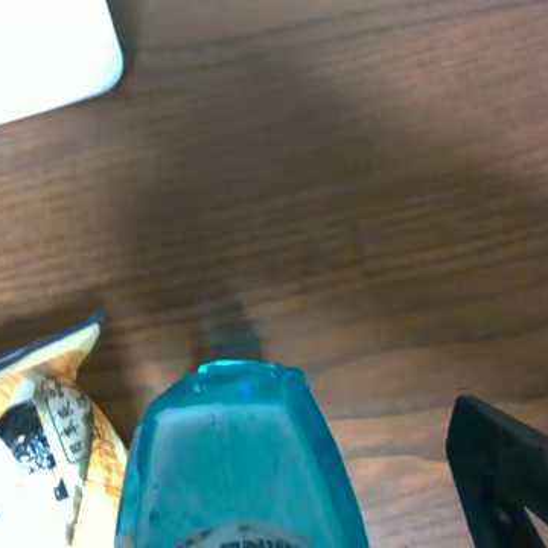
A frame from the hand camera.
Along the direction of approach, how far does the packet lie ahead of the tips (cm)? Reply in plain English. Answer: Looks like 2.7 cm.
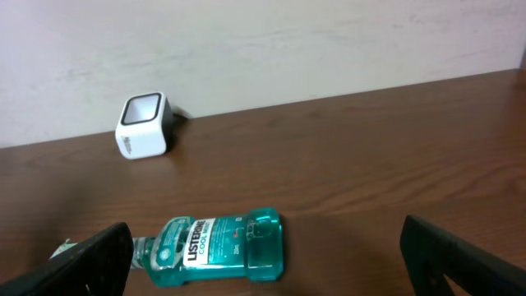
Along the direction of approach, how far does the white cube-shaped scanner lie ahead of the tips (cm)? Reply in plain English. Answer: Looks like 36.9 cm.
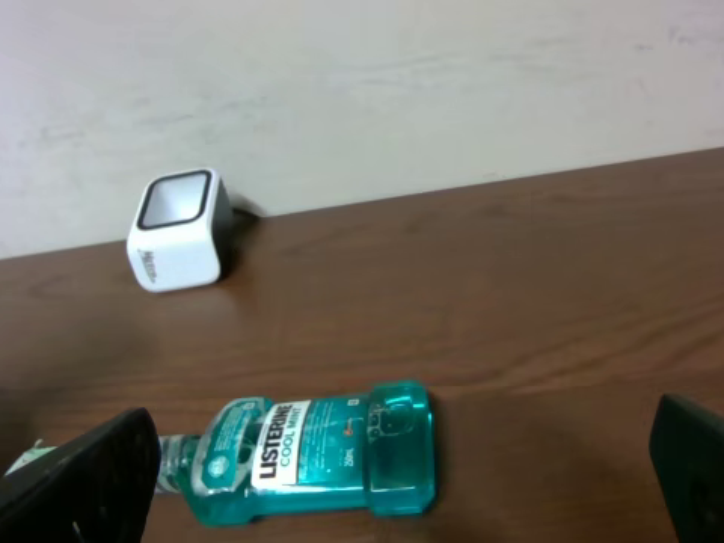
Along the direction of approach, how far does the teal plastic mouthwash bottle lie ahead of the tips (cm)? Reply in plain English. Answer: Looks like 11.7 cm.
